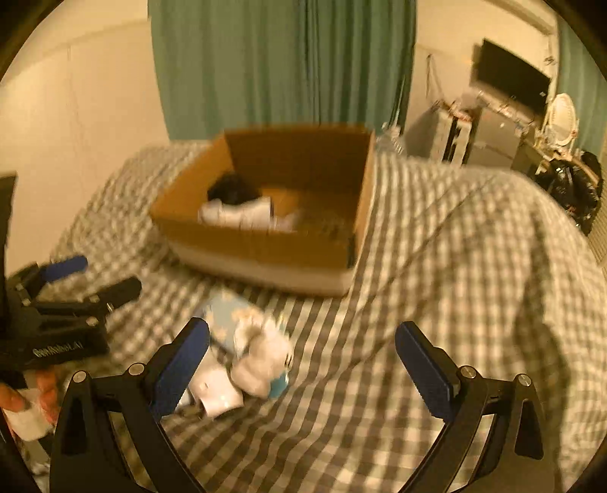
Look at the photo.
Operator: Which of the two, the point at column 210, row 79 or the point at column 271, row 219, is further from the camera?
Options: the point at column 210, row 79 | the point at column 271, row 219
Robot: the point at column 210, row 79
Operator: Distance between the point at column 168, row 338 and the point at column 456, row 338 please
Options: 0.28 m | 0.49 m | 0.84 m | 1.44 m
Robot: 0.28 m
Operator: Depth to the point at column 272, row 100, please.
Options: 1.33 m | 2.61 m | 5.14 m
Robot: 1.33 m
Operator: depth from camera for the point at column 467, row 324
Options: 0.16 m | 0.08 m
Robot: 0.16 m
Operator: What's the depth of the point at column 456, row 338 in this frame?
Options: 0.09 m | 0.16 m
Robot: 0.16 m
